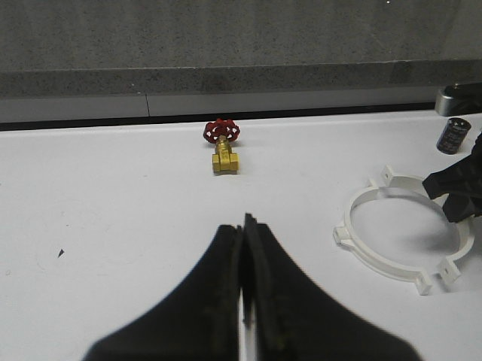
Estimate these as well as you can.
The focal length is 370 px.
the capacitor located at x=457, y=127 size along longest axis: 2.0 inches
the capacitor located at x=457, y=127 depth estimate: 20.0 inches
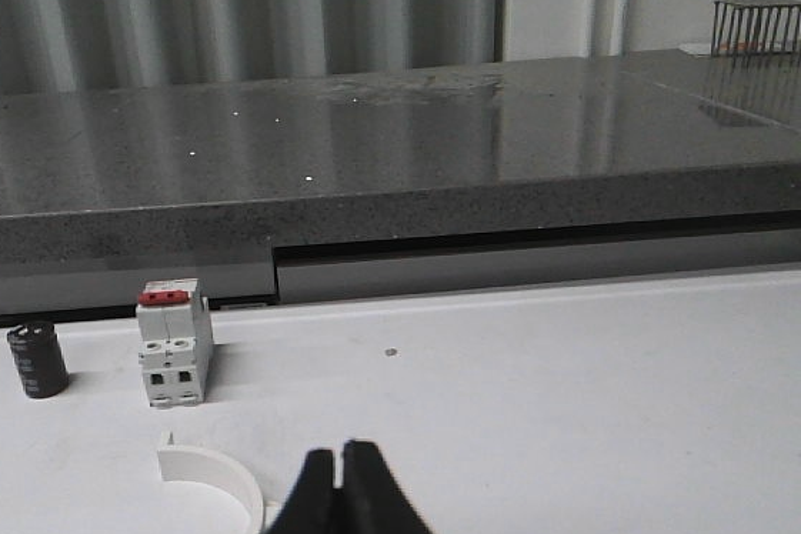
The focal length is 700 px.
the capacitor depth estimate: 18.6 inches
